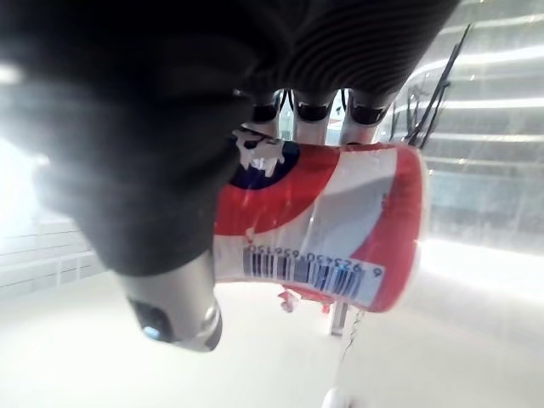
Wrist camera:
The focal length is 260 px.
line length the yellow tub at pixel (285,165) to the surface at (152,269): Not found
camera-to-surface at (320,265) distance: 0.104 m
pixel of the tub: (340,221)
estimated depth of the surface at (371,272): 0.107 m
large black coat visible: 0
